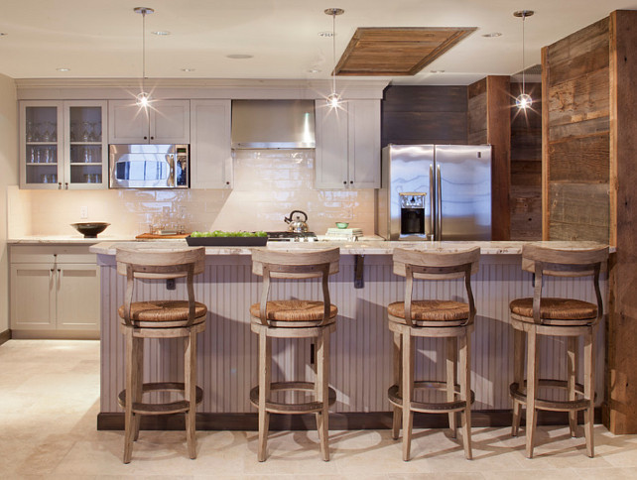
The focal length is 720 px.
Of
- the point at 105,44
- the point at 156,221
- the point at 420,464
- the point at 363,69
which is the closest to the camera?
the point at 420,464

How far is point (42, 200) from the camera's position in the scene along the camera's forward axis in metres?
7.07

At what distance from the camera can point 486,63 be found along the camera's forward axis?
5832 millimetres

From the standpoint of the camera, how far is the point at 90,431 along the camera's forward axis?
4102 mm

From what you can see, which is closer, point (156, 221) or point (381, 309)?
point (381, 309)

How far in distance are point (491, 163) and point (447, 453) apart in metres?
3.24

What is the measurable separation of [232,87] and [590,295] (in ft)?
12.6

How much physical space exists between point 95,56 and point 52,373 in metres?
2.43

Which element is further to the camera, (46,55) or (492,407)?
(46,55)

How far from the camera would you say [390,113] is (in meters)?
6.91

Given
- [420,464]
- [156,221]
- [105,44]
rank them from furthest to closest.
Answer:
[156,221], [105,44], [420,464]

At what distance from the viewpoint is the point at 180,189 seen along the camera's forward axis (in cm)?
706

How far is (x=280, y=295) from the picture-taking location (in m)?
4.08

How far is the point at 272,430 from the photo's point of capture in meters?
4.11

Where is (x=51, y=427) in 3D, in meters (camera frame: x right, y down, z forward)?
(-1.55, 1.09, 4.16)

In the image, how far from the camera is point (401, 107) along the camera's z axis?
6.92 m

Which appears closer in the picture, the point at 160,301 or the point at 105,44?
the point at 160,301

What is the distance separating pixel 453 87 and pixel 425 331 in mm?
3995

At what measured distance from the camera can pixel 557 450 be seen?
151 inches

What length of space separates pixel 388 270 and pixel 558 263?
3.11 feet

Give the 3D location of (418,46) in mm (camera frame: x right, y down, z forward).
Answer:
(705, -1371, 5078)

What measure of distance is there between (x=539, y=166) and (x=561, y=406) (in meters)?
3.36

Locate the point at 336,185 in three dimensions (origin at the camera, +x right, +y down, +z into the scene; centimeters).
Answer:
(17, -51, 678)
